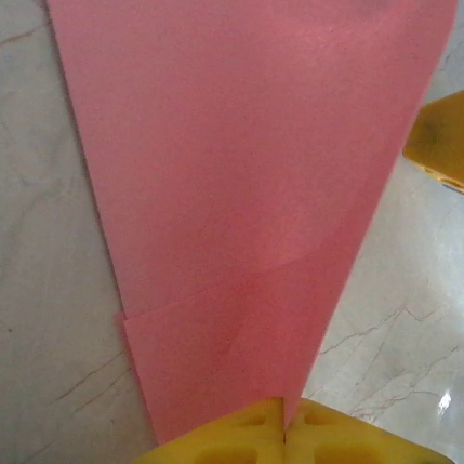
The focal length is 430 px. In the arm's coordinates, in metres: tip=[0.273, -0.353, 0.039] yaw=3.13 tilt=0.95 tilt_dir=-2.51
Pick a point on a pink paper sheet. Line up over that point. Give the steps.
Pink paper sheet: at (244, 124)
Going straight down, the gripper lands at: (226, 405)
Offset right in the picture ~ 0.003 m
Offset up in the picture ~ 0.071 m
Picture right, in the arm's axes = (cos(yaw), sin(yaw)) = (cos(3.13), sin(3.13)) = (-1.000, 0.012)
Picture up, in the arm's axes = (-sin(yaw), cos(yaw)) = (-0.012, -1.000)
Move = offset right * picture right + offset up * picture up = 0.003 * (-1.000, 0.012) + 0.071 * (-0.012, -1.000) = (-0.004, -0.071) m
New position = tip + move = (0.273, -0.353) + (-0.004, -0.071) = (0.269, -0.424) m
Length of the move = sqrt((-0.004)**2 + (-0.071)**2) = 0.071 m
Lined up already (within 0.02 m)? 0.071 >= 0.02, so no
